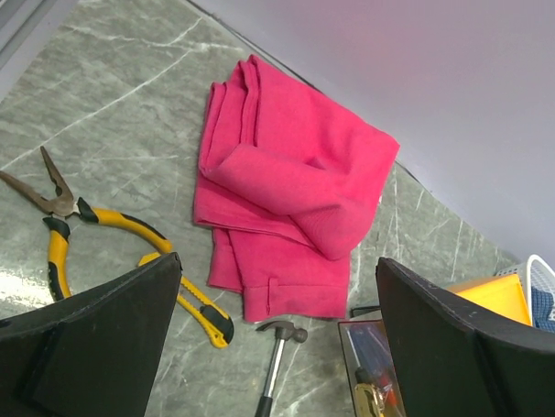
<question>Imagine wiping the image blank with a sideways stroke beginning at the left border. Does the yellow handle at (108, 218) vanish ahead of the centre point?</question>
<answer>Yes</answer>
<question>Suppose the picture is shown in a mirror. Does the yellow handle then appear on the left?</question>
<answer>No</answer>
